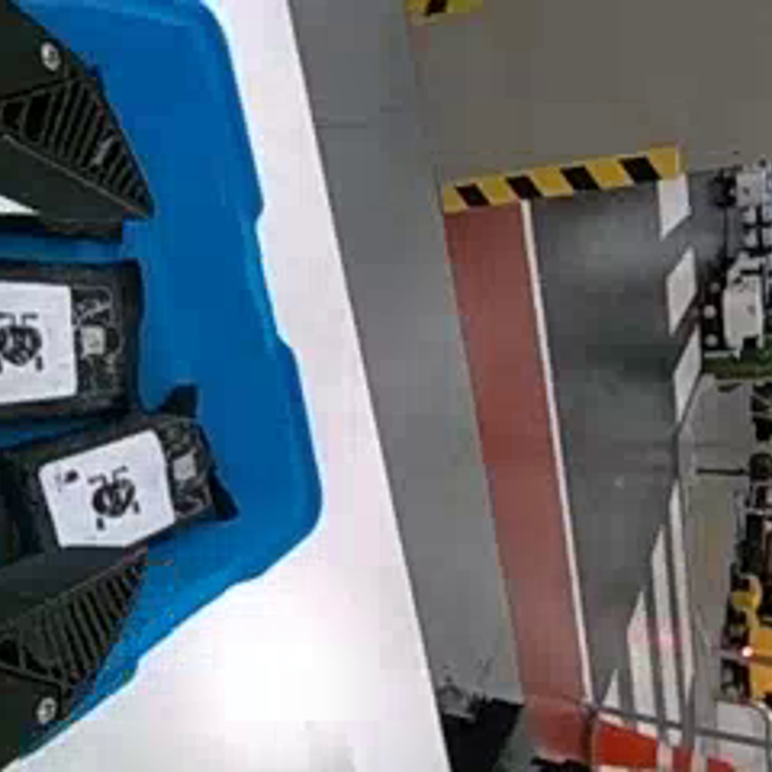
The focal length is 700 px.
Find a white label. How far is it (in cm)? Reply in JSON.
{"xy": [11, 326], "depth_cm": 32.3}
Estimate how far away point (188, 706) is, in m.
0.458
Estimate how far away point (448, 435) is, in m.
2.487
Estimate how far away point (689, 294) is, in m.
7.987
